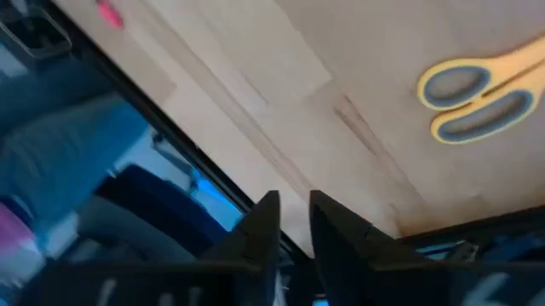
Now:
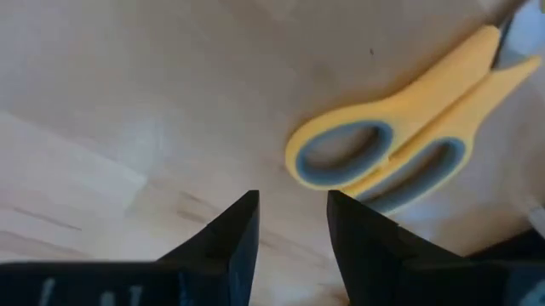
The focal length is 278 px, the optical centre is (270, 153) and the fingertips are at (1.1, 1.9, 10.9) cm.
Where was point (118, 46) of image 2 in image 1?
out of view
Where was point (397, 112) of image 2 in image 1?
[496, 67]
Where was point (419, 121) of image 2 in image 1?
[507, 75]
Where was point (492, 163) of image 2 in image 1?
out of view
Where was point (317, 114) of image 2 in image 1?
[448, 59]
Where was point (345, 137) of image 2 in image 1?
[460, 76]
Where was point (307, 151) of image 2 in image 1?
[433, 81]
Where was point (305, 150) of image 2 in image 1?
[432, 80]
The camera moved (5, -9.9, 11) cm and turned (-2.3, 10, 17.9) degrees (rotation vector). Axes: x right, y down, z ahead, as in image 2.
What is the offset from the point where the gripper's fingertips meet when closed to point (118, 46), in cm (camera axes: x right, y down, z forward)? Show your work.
Same point in image 1: out of view, so can't triangulate
Estimated depth ≈ 9.6 cm
Right of the camera = (x - centre x) * depth / focal length = (118 - 270) * 9.6 / 278 = -5.2 cm
Down from the camera = (y - centre y) * depth / focal length = (46 - 153) * 9.6 / 278 = -3.7 cm
From the fingertips = (right, down, depth) - fingertips = (-5.2, -3.7, 9.6) - (1.1, 1.9, 10.9) = (-6.3, -5.6, -1.3) cm
Between the fingers? no
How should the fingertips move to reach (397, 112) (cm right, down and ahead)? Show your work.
Same point in image 1: (496, 67)
Lens distortion: small
Corrected for the turn = (496, 67) rotated by (2.3, -10, -17.9) degrees = (394, 12)
Parallax in y = 12 - 112 = -100 px
Pixels from centre = 12 - 153 = -141 px
Depth = (focal length * move down - pixels from centre * move ahead) / parallax = (278 * (-9.9) - (-141) * 11) / (-100) = (-2752.2 - (-1551)) / (-100) = -1201.2 / (-100) = 12.0 cm
Right of the camera = (x - centre x) * depth / focal length = (397 - 270) * 12.0 / 278 = 5.5 cm
Down from the camera = (y - centre y) * depth / focal length = (112 - 153) * 12.0 / 278 = -1.8 cm
From the fingertips = (right, down, depth) - fingertips = (5.5, -1.8, 12.0) - (1.1, 1.9, 10.9) = (4.4, -3.7, 1.1) cm
Between the fingers? no
